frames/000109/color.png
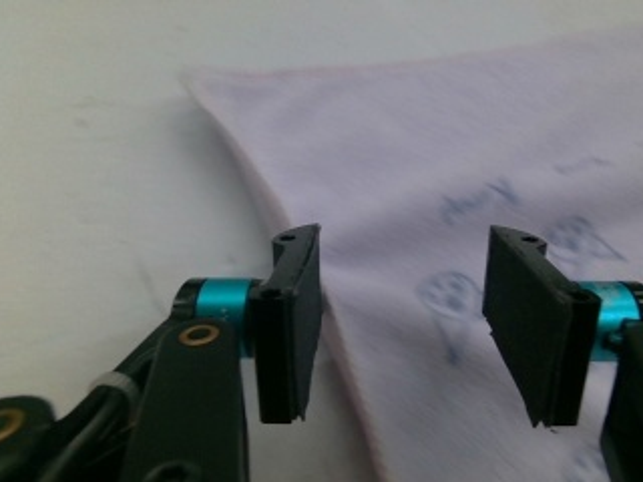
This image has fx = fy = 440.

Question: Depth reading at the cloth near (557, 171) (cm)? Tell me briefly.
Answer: Approximately 16 cm.

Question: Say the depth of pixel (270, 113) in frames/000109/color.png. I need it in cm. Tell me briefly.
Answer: It's 15 cm away.

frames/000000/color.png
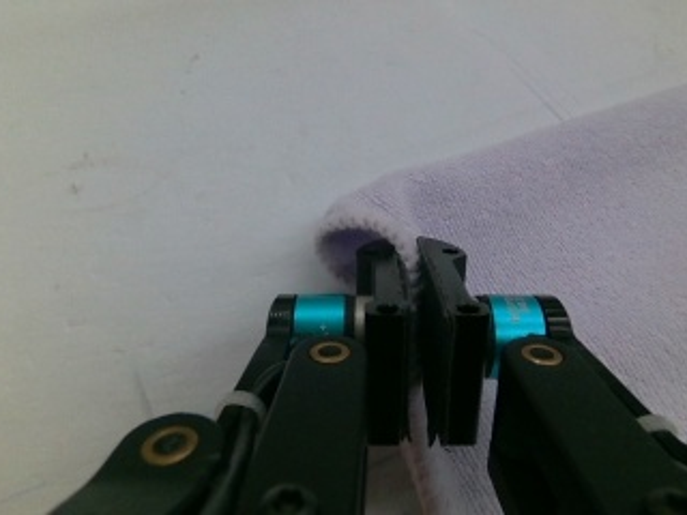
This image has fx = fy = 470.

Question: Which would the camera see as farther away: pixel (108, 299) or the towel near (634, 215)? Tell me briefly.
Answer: The towel near (634, 215) is deeper.

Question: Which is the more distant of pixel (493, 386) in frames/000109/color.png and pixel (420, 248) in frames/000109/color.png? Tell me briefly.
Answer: Pixel (420, 248) in frames/000109/color.png, it's more distant.

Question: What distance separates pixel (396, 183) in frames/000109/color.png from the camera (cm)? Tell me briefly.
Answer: That's 14 cm.

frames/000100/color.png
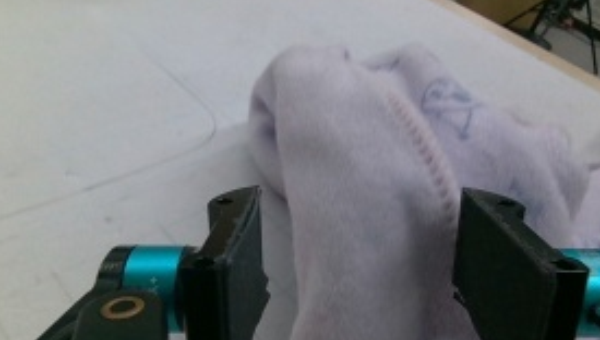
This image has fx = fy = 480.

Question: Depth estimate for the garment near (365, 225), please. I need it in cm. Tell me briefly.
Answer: 10 cm, roughly.

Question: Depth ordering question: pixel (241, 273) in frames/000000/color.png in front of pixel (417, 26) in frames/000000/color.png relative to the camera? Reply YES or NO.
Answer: YES.

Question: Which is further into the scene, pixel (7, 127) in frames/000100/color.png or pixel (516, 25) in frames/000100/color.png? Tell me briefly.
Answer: I'd go with pixel (516, 25) in frames/000100/color.png.

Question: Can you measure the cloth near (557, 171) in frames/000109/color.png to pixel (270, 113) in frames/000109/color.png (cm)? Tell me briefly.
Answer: Close to 11 cm.

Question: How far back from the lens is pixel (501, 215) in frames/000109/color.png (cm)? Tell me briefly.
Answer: About 14 cm.

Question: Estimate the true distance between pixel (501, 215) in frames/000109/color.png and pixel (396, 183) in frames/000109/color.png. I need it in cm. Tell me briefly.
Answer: About 4 cm.

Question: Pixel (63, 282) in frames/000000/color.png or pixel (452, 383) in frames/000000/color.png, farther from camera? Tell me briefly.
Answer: Pixel (63, 282) in frames/000000/color.png is deeper.

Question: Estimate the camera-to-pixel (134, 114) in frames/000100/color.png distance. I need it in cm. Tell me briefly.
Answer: 23 cm.

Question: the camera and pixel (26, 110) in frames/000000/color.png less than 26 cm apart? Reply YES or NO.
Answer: YES.

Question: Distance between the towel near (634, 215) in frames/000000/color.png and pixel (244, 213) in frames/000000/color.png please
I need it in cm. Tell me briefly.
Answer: That's roughly 11 cm.

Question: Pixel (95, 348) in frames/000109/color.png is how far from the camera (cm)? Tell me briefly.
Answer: The depth is 11 cm.

